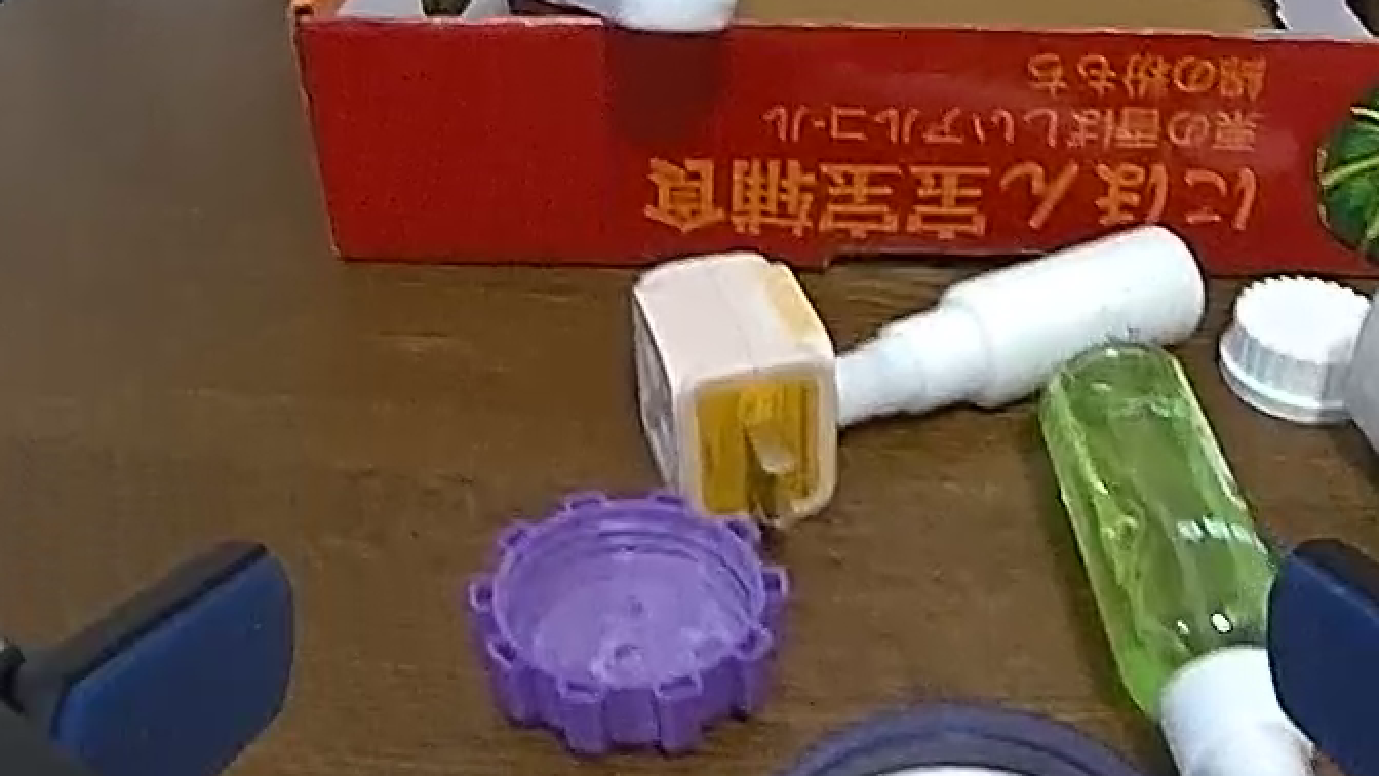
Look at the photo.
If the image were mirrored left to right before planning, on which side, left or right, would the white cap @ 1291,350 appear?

Left.

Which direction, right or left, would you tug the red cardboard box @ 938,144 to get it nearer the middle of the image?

Left.

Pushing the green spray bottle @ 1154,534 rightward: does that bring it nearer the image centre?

No.

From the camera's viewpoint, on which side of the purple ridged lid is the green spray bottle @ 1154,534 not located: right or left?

Left.

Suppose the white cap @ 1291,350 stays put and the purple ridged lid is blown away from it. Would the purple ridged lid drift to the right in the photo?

No.

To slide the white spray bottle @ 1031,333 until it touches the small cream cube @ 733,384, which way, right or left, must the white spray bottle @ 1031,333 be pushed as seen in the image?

Left.

